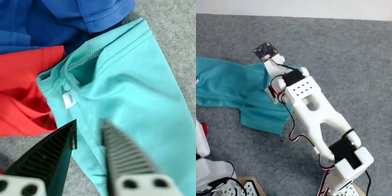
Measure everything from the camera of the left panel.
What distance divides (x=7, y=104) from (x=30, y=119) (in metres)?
0.023

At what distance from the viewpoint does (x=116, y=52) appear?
186mm

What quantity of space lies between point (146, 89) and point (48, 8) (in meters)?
0.132

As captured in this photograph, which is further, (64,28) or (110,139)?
(64,28)

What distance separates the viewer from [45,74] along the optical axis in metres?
0.153

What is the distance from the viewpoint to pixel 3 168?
0.572ft

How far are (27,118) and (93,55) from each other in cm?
8.4

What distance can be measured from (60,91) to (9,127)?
54mm

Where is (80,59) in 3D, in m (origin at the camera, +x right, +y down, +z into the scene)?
(-0.016, -0.035, 0.169)

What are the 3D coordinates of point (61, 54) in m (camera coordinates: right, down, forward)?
(-0.031, -0.036, 0.153)

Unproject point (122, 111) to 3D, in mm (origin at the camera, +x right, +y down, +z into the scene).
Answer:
(27, 15, 201)

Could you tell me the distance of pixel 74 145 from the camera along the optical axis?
0.123m

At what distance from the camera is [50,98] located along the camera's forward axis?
15.6 centimetres

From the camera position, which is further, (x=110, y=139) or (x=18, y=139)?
(x=18, y=139)

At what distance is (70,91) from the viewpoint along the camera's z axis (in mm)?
166

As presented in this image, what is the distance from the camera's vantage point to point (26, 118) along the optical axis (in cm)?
15.4

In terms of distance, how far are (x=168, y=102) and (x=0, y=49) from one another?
0.589 ft

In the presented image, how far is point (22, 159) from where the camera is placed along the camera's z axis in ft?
0.285

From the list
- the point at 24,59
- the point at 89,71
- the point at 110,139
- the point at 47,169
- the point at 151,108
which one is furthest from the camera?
the point at 151,108

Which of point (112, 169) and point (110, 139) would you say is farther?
point (110, 139)

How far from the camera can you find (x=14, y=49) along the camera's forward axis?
150mm

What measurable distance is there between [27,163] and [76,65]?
103 mm

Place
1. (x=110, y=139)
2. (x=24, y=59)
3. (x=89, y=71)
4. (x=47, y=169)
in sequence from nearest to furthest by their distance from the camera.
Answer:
(x=47, y=169) < (x=110, y=139) < (x=24, y=59) < (x=89, y=71)
